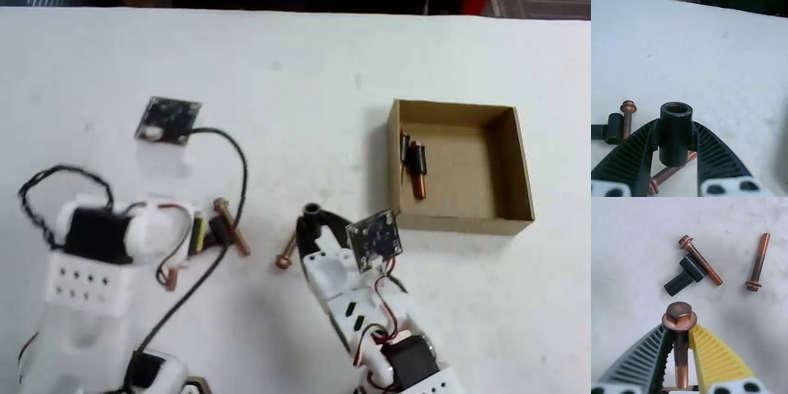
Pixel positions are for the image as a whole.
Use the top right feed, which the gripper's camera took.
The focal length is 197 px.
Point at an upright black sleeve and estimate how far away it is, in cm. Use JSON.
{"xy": [676, 116], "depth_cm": 11.5}
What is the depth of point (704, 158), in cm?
9.8
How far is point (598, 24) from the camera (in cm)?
44.3
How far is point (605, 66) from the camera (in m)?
0.339
